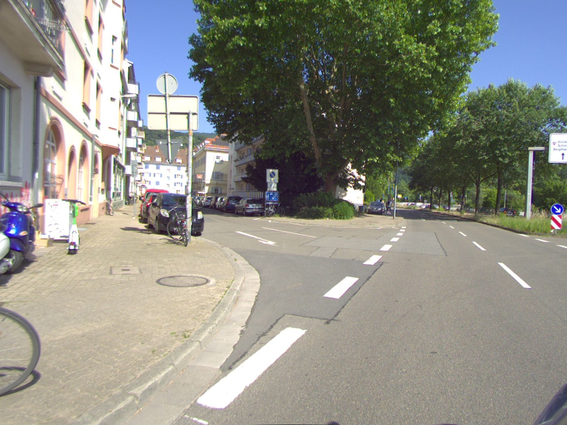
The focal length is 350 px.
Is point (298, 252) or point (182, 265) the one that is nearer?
point (182, 265)

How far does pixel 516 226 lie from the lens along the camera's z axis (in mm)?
21906

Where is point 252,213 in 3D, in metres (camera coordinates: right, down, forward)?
(-2.63, 0.08, 30.67)

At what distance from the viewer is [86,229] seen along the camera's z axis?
13428 mm

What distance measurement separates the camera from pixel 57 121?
35.6 ft

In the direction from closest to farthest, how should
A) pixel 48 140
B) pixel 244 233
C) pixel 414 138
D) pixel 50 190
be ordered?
pixel 48 140 → pixel 50 190 → pixel 244 233 → pixel 414 138

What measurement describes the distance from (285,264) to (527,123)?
101ft

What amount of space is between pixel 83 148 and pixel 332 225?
13663 millimetres

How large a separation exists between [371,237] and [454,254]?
14.9 ft

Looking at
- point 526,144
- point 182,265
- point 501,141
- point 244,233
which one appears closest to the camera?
point 182,265

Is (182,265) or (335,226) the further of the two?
(335,226)

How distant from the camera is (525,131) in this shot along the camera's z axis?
2886 centimetres

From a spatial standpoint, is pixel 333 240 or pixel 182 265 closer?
pixel 182 265

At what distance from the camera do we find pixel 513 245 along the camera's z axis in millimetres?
13017

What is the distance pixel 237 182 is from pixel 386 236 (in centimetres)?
5196

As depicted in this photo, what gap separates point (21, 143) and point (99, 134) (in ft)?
39.2

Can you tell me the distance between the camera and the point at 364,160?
23214 mm

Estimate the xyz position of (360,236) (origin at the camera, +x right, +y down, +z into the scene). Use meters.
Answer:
(3.30, 0.98, 14.87)

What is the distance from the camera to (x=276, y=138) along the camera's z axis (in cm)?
2769

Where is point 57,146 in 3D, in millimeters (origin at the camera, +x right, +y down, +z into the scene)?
(-7314, -2072, 11636)

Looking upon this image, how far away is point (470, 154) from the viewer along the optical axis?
3172 cm

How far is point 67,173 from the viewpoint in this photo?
40.7 ft

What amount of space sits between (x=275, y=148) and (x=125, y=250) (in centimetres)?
2074
